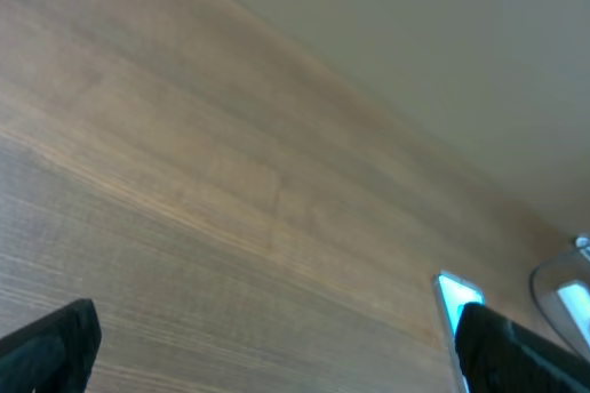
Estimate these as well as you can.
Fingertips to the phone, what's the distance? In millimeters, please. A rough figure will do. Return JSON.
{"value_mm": 345}
